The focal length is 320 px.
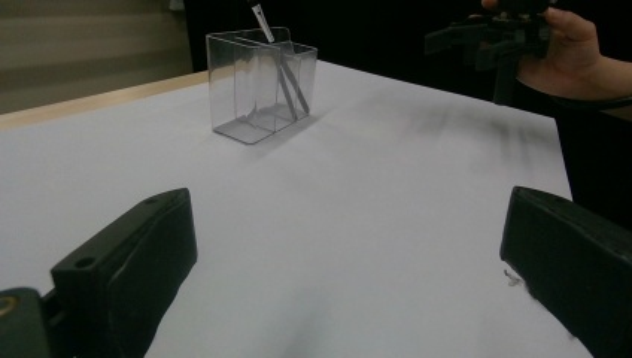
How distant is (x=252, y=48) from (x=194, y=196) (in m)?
0.143

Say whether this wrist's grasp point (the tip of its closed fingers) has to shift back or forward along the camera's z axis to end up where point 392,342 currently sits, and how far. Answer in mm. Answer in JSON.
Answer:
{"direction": "forward", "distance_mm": 61}

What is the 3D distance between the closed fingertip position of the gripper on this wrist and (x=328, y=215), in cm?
15.0

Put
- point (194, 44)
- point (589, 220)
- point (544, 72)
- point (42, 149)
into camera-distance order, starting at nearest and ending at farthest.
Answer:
point (589, 220)
point (42, 149)
point (544, 72)
point (194, 44)

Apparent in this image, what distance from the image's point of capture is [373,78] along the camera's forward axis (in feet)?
2.069

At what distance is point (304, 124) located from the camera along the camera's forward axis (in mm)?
410

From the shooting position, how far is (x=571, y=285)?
69 millimetres

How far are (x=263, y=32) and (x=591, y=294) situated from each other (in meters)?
0.384

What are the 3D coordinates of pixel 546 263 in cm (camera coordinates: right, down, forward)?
(5.4, 2.0, 7.5)

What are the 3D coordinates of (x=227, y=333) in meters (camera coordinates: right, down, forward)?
(-0.047, 0.080, 0.168)

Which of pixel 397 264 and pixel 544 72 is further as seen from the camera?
pixel 544 72

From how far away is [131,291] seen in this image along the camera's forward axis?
0.205 feet

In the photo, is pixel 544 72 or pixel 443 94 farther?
pixel 443 94

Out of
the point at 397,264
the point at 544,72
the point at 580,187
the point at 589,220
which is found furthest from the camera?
the point at 580,187

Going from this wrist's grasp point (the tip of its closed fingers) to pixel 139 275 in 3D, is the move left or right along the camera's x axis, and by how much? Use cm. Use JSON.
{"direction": "left", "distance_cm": 4.5}

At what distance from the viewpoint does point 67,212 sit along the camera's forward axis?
229mm

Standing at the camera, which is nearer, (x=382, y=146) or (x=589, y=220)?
(x=589, y=220)

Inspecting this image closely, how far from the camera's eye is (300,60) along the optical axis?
0.360m

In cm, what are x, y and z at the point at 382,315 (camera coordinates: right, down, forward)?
(3.8, 7.9, 18.8)

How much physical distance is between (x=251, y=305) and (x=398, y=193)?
0.568ft

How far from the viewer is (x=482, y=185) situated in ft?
1.088

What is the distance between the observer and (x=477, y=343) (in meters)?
0.180

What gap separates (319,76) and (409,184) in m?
0.350

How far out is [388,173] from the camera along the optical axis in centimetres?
32.8

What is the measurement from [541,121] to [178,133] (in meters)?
0.555

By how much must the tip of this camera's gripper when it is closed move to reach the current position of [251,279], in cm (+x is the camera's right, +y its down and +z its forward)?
(-5.0, 5.4, 8.6)

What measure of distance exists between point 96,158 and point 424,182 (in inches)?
12.19
